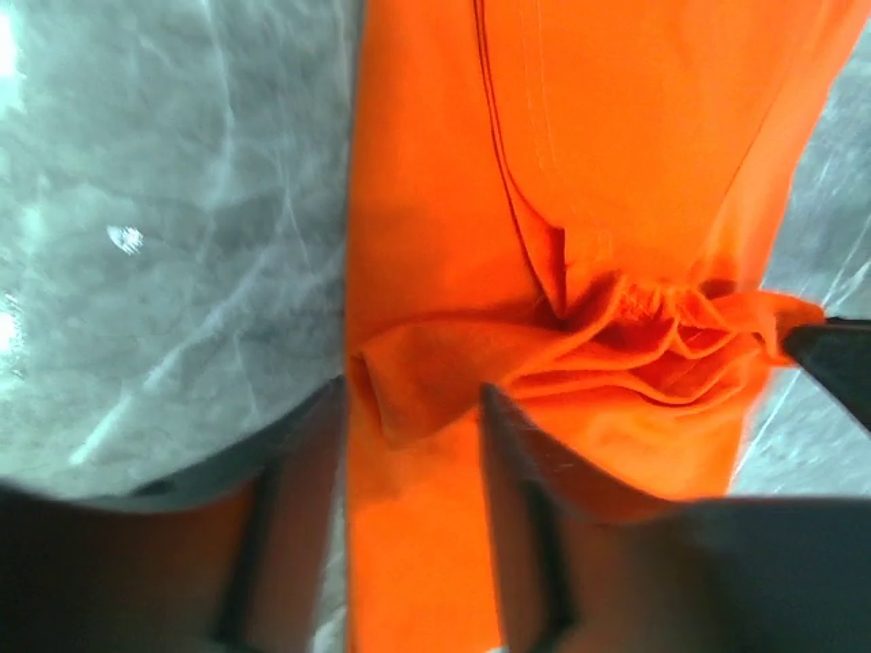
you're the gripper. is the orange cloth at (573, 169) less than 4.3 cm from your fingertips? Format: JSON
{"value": false}
